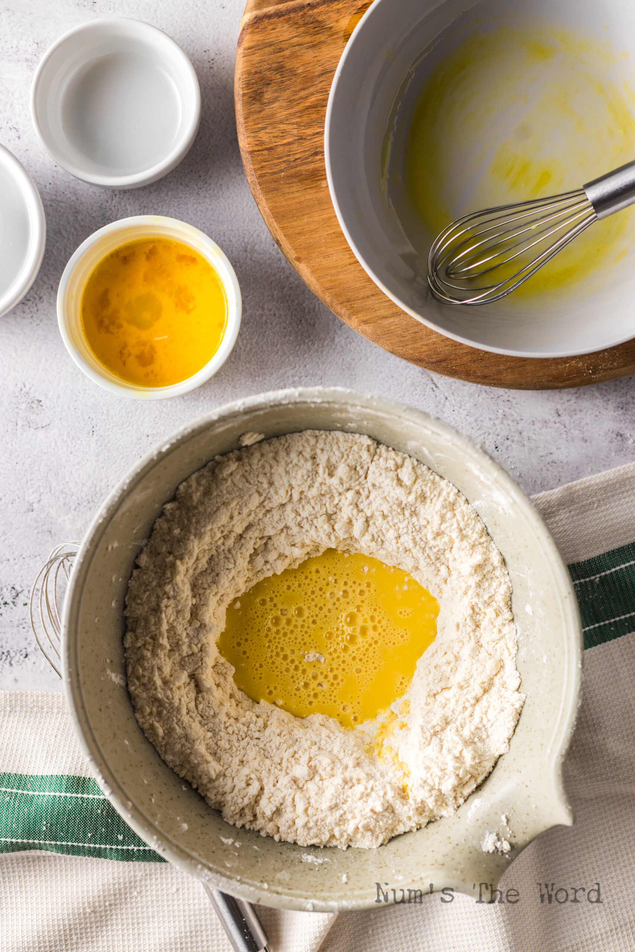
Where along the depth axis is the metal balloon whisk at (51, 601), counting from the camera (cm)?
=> 50.3
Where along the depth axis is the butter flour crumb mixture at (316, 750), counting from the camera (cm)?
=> 45.7
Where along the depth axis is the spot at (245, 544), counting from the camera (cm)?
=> 46.4
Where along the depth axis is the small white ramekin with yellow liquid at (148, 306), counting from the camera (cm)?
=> 49.2
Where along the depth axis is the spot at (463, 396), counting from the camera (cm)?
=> 49.6
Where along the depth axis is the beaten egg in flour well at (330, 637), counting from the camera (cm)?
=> 47.8
